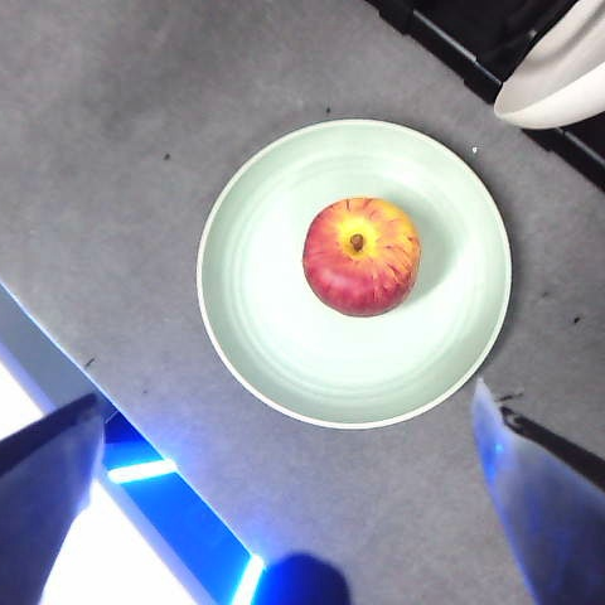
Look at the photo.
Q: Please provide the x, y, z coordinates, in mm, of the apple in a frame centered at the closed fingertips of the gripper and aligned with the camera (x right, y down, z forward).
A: 40, -59, 188
